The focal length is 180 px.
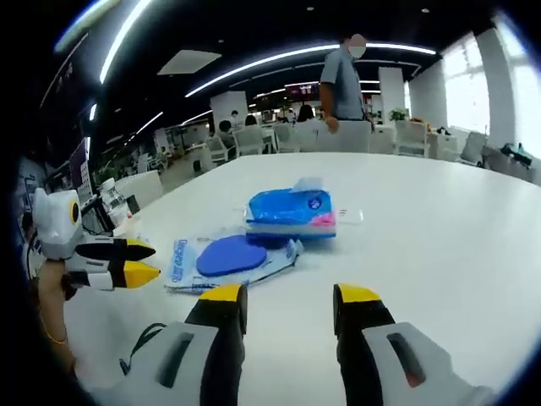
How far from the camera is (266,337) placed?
0.498 feet

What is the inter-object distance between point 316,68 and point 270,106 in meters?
2.58

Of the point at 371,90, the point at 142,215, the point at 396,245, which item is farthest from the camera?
the point at 371,90

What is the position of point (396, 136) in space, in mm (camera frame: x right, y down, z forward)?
(1680, -1056, 2158)

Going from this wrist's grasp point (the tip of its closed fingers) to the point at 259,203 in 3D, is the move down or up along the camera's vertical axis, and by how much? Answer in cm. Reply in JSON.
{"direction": "up", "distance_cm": 6.1}

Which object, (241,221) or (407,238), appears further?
(241,221)

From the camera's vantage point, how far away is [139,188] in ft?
5.00

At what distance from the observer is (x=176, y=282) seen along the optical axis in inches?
8.42

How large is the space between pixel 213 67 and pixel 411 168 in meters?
4.88

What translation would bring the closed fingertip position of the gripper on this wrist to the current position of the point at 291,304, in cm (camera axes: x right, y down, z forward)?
(-0.4, 5.8, 5.9)

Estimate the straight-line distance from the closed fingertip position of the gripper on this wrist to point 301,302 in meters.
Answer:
0.08

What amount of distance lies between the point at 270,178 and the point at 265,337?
1.704 feet

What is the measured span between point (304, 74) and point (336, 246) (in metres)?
5.87

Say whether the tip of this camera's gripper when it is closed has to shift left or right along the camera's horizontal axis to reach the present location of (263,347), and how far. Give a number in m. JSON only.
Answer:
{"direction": "left", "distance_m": 0.033}

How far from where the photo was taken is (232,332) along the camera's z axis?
6.1cm

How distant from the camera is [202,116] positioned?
4982 mm

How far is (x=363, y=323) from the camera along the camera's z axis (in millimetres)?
63

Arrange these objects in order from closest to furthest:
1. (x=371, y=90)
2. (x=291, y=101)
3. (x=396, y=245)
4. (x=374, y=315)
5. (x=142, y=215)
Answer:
(x=374, y=315), (x=396, y=245), (x=142, y=215), (x=291, y=101), (x=371, y=90)

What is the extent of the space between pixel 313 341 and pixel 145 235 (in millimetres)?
462

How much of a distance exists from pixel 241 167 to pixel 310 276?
70.5cm

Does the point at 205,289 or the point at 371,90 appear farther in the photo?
the point at 371,90

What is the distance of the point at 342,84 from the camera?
98.7cm

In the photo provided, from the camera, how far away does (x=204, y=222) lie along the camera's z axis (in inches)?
15.44

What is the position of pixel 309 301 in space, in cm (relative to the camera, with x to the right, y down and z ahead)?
(2.9, 11.1, 18.8)

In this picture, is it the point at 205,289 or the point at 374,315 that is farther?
the point at 205,289

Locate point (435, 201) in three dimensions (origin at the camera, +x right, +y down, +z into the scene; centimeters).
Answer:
(37.3, -1.3, 32.7)

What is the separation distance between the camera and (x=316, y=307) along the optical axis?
179mm
